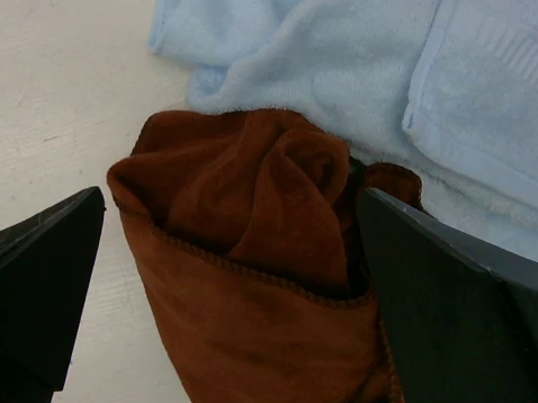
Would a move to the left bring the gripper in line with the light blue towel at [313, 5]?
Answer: no
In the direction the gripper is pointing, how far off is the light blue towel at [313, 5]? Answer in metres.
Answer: About 0.109 m, forward only.
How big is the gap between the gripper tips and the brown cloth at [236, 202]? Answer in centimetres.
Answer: About 7.9 cm from the brown cloth at [236, 202].
